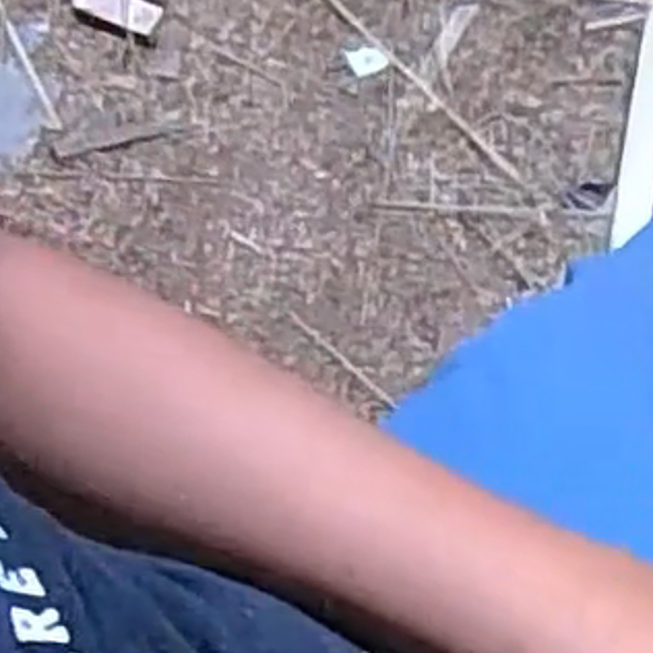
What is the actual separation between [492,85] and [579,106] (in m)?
0.078

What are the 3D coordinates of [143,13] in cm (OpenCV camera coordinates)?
(-16.2, -27.7, 115.0)

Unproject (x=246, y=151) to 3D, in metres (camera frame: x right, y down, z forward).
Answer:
(-0.068, -0.149, 1.113)

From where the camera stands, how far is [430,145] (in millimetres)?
1117

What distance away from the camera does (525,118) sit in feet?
3.695

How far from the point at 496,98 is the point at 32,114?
0.400m

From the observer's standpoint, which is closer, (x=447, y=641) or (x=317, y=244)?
(x=447, y=641)

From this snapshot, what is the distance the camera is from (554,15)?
1.175 m

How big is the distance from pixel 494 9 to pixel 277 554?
903 mm

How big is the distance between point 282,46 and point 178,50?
0.092m

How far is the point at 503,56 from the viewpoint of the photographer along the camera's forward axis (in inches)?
45.57

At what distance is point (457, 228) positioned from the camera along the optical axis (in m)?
1.073

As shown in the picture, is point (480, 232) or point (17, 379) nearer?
point (17, 379)

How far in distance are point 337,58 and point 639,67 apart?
26.6 centimetres

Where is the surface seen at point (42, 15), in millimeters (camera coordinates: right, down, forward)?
(-254, -278, 1166)

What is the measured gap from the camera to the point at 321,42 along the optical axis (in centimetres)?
116.7

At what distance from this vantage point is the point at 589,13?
1.175 m

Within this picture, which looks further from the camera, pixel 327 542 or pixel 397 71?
pixel 397 71

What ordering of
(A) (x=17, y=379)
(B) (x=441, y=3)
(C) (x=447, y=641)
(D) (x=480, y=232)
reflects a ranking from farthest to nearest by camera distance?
(B) (x=441, y=3)
(D) (x=480, y=232)
(A) (x=17, y=379)
(C) (x=447, y=641)

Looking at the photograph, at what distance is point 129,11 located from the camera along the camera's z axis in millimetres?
1150

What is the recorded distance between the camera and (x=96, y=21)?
45.53 inches

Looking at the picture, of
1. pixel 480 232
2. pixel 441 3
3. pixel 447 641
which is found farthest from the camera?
pixel 441 3

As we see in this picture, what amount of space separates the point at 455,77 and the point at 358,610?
0.851 m
